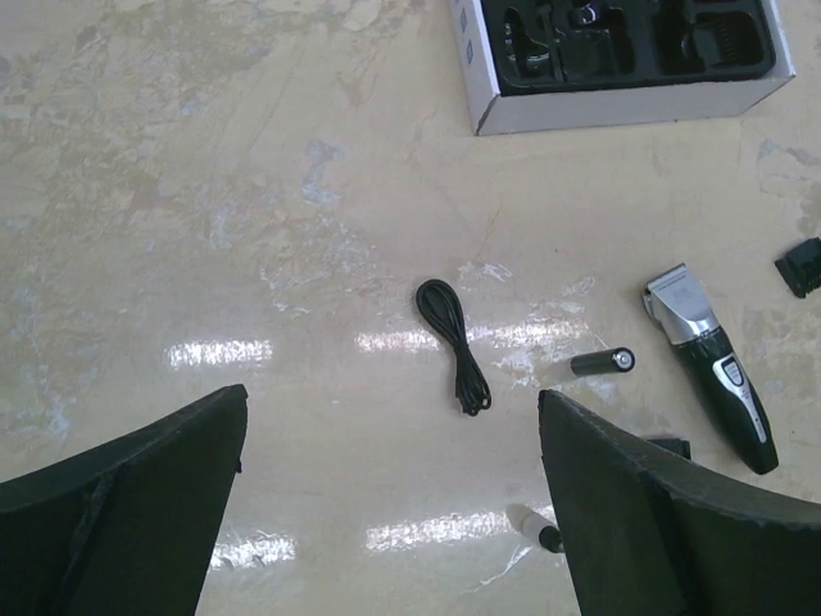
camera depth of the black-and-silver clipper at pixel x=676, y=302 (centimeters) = 40.3
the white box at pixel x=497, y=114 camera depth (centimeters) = 40.6
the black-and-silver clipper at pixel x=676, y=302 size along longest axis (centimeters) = 17.7
